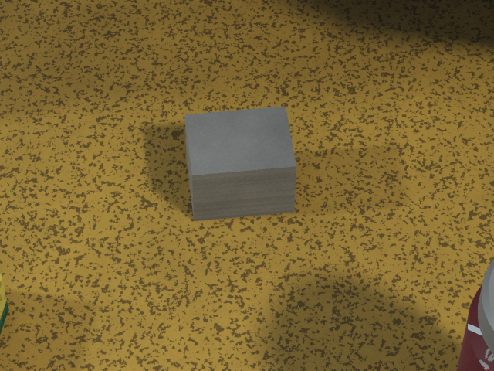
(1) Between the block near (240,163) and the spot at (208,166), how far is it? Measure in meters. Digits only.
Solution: 0.014
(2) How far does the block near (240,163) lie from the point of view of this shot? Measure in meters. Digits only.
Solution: 0.659
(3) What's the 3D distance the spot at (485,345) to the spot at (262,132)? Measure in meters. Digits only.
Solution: 0.188
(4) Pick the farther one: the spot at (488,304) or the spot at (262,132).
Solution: spot at (262,132)
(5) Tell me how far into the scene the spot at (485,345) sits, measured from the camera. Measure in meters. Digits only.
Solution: 0.514
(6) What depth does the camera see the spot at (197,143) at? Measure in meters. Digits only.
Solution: 0.666
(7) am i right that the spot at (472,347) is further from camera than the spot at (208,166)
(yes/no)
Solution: no
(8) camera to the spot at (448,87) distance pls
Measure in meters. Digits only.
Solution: 0.730
